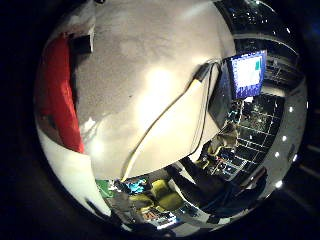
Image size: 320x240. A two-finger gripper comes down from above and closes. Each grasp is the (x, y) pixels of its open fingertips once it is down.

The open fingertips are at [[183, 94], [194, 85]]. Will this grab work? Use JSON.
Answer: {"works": false, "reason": "too_narrow"}

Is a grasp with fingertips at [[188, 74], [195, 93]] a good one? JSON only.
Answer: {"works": true}

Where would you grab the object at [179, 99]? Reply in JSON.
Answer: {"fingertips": [[185, 82], [192, 95]]}

